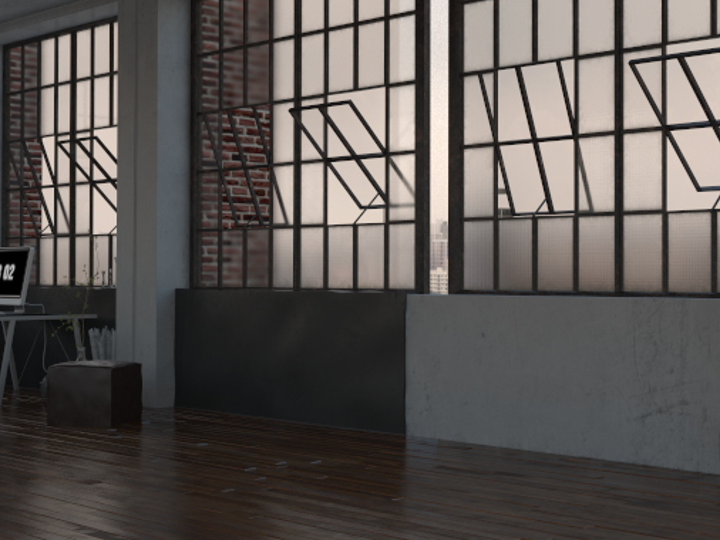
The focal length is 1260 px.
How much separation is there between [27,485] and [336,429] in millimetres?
2489

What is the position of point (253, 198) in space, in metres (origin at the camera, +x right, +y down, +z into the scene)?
(-0.78, -0.54, 9.48)

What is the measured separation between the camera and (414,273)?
8054 mm

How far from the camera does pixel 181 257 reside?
987 cm

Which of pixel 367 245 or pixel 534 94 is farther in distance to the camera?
pixel 367 245

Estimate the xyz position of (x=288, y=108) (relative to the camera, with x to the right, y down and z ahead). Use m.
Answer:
(-0.51, -1.15, 9.07)

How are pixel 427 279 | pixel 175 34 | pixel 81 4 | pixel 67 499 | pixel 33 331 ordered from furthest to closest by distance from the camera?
pixel 33 331
pixel 81 4
pixel 175 34
pixel 427 279
pixel 67 499

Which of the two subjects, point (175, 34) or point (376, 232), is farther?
point (175, 34)

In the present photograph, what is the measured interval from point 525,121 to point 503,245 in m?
0.76

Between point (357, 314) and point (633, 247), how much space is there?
2141 mm

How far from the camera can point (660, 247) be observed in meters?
6.68

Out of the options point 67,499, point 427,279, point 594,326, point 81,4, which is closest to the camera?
point 67,499

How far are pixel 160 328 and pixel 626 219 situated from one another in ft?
13.8

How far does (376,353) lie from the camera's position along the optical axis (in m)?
8.13

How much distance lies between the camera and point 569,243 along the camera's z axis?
7.15 meters

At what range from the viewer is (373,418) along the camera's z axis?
8132mm

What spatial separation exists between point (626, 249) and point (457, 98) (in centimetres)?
158

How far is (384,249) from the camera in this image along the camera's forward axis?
8.29 m

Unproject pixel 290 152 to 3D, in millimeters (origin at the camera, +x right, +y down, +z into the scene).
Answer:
(-484, -835, 9043)

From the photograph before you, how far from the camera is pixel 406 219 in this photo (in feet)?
26.8

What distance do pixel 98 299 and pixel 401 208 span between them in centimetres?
351

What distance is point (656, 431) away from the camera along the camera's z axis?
21.4 ft

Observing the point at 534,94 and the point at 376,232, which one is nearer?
the point at 534,94
